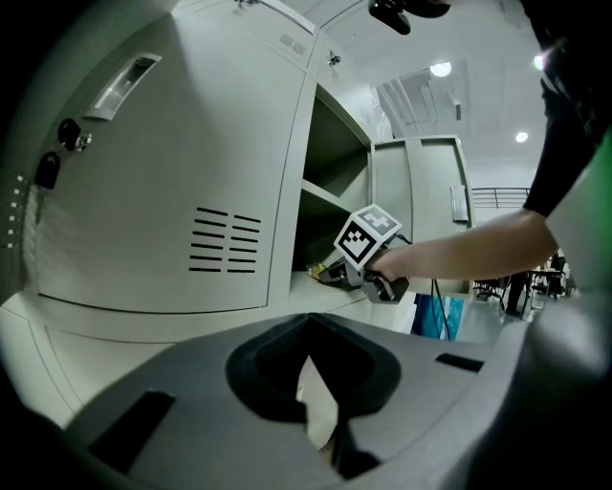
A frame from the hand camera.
For my depth test, please say which of the spot at pixel (274, 322) and the spot at pixel (426, 261) is the farther object.
the spot at pixel (426, 261)
For my depth test, please say which of the spot at pixel (361, 325) and the spot at pixel (209, 126) is the farther object.
the spot at pixel (209, 126)
For my depth test, please say which of the spot at pixel (302, 126) and the spot at pixel (230, 238) is the farther object.
the spot at pixel (302, 126)
What is the distance between the camera and the spot at pixel (416, 216) in cm?
about 29.3 centimeters
